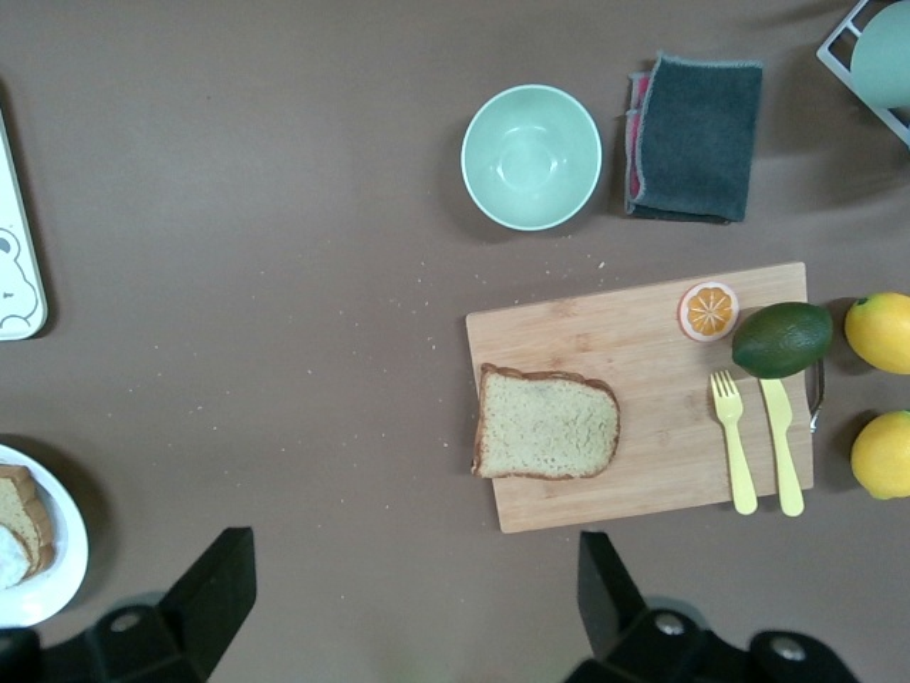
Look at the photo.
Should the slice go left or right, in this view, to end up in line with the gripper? left
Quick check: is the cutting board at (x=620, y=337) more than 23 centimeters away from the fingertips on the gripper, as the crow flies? yes
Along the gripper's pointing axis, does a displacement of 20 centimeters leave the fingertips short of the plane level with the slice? yes
